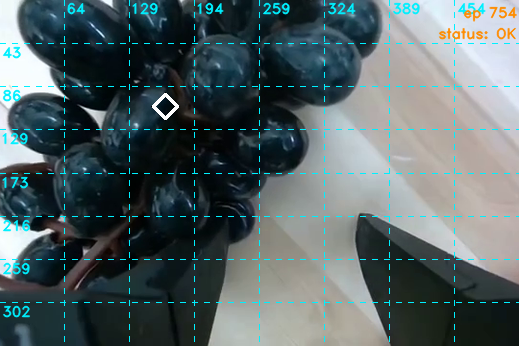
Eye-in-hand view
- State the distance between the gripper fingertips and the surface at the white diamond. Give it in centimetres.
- about 6.1 centimeters
